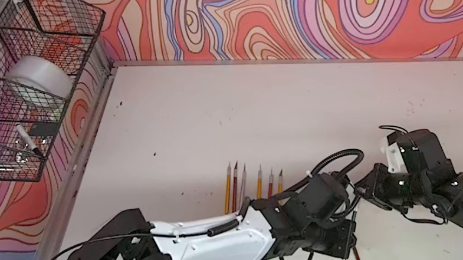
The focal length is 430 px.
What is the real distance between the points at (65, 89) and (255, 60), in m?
0.60
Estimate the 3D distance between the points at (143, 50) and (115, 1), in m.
0.17
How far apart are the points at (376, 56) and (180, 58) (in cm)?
56.9
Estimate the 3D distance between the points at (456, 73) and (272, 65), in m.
0.52
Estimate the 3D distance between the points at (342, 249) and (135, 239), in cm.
36.7
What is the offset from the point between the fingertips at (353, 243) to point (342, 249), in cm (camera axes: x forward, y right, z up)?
-9.9, -3.2, 2.2
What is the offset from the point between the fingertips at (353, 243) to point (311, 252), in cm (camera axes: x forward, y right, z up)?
-9.5, -8.6, 1.6
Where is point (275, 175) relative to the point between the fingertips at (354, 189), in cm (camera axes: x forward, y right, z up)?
12.4, -16.4, 0.8
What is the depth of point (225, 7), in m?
1.14
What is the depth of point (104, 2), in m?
1.11
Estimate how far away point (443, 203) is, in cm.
64.0
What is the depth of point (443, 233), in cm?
91.5
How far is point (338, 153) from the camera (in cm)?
67.0
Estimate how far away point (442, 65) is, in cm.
124.1
